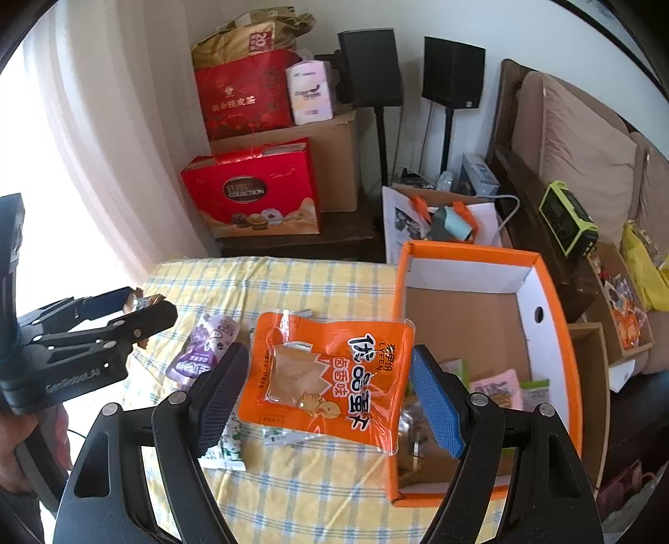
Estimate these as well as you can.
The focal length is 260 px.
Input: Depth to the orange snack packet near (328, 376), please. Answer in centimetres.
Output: About 10.5 centimetres from the camera.
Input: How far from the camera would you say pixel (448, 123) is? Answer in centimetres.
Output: Maybe 66.0 centimetres.
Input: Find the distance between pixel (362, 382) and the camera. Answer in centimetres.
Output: Its depth is about 10.2 centimetres.
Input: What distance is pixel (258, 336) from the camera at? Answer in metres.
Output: 0.121 metres.
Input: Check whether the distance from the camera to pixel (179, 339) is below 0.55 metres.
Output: Yes
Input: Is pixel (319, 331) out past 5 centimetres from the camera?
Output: Yes
